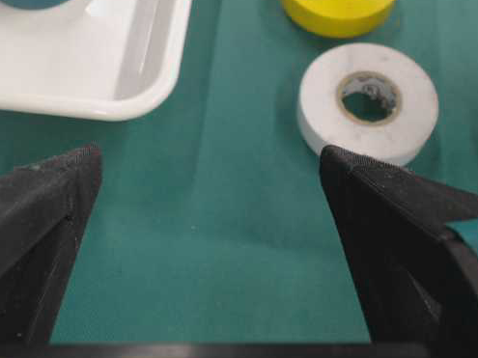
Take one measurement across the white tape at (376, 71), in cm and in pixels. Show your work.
True size ≈ 7.6 cm
Edges: (300, 92), (437, 112)
Size in pixels = sqrt((437 - 300)^2 + (112 - 92)^2) = 138 px
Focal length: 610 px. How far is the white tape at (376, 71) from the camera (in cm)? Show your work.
Distance from the camera = focal length * true size / size in pixels = 610 * 7.6 / 138 = 33.6 cm
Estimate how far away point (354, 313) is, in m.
0.306
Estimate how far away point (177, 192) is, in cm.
33.8
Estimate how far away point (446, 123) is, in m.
0.358
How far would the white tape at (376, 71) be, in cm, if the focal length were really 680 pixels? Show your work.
Distance from the camera = focal length * true size / size in pixels = 680 * 7.6 / 138 = 37.4 cm
